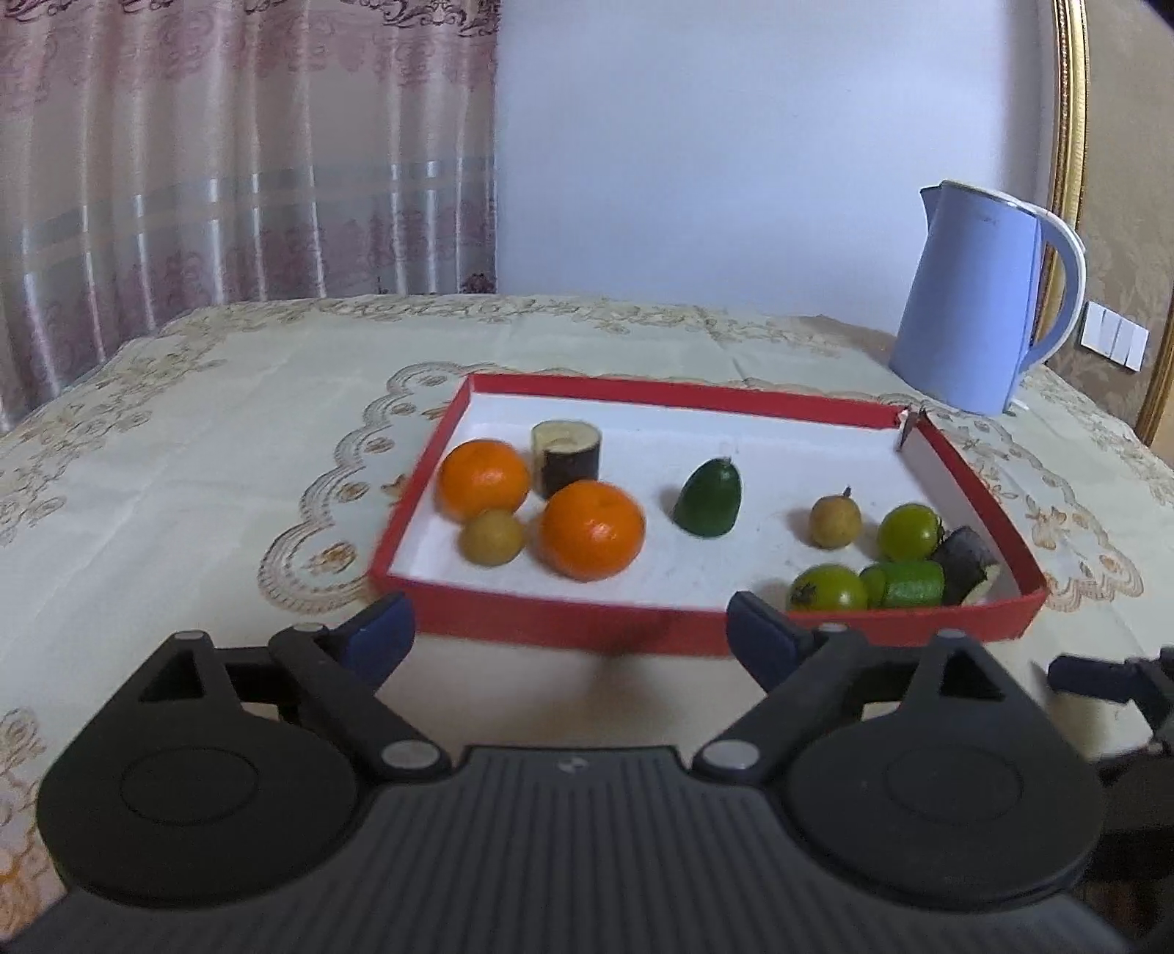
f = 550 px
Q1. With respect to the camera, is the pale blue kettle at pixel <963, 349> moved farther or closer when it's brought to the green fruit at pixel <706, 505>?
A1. closer

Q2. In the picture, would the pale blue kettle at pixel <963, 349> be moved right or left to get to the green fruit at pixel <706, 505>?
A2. left

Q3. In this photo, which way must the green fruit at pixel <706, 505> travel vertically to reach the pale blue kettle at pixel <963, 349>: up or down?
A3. up

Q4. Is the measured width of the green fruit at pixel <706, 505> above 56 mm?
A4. nope

